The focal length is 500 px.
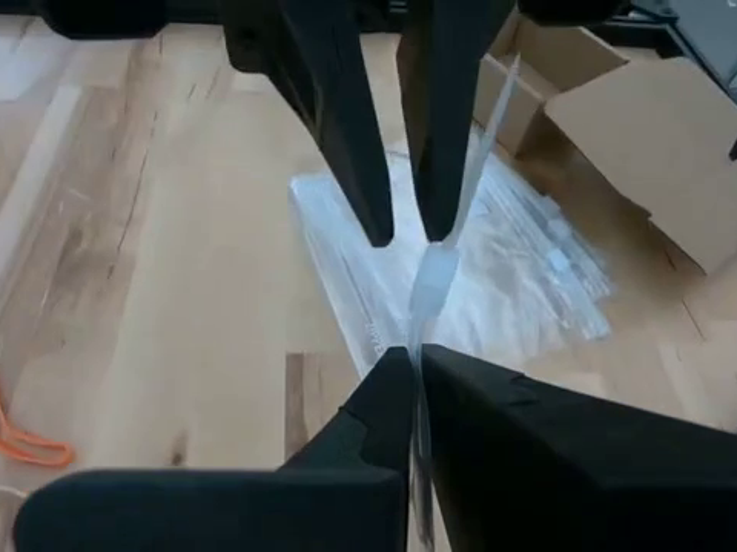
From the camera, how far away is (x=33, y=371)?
249 mm

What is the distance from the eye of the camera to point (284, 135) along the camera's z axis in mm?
371

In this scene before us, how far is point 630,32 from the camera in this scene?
1.596ft

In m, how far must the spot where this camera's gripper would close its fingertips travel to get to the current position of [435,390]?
0.024

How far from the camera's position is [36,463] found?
0.225 m

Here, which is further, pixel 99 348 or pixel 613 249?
pixel 613 249

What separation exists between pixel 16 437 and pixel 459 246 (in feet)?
0.858

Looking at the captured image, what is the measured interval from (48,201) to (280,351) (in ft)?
0.604

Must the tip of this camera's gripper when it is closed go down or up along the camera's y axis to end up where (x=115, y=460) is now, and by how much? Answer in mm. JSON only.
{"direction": "down", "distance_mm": 68}

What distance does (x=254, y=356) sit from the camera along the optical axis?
26.7 centimetres

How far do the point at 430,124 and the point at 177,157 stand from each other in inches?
10.84

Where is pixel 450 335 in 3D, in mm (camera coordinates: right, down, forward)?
(47, 34, 287)

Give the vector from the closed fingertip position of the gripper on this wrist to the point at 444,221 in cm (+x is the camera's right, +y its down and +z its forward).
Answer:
(0.9, -3.3, 1.3)

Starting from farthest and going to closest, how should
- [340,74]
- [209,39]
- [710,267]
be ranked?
[209,39], [710,267], [340,74]

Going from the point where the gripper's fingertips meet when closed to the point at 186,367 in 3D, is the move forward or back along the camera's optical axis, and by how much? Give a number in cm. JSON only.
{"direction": "forward", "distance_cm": 15.0}

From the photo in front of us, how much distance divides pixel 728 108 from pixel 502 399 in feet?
1.382

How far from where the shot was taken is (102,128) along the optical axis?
35.4cm

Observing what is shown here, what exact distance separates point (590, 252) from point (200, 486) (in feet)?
1.121

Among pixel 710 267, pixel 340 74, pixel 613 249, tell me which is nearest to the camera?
pixel 340 74

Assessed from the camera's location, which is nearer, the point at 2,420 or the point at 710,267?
the point at 2,420

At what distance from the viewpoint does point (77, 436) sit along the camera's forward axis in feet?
0.768

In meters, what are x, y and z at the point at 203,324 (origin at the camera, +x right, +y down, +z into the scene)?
(-0.092, 0.027, 0.275)

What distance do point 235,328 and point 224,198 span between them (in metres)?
0.099

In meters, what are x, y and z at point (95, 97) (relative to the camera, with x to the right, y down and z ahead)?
(-0.207, -0.136, 0.373)

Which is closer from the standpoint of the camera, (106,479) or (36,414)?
(106,479)

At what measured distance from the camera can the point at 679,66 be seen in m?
0.381

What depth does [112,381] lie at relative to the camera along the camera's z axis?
0.251 m
